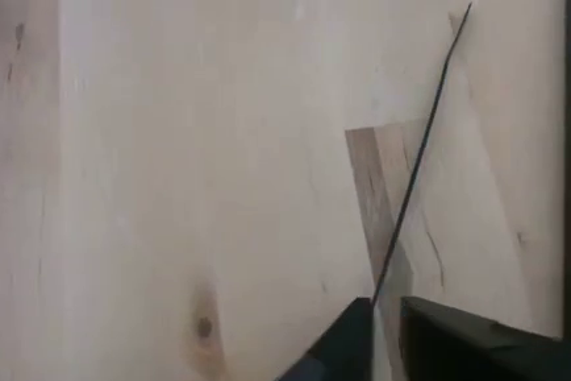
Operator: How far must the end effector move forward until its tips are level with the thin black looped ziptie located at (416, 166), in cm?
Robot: 4.0
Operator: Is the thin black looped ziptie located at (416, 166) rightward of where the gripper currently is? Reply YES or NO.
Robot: YES
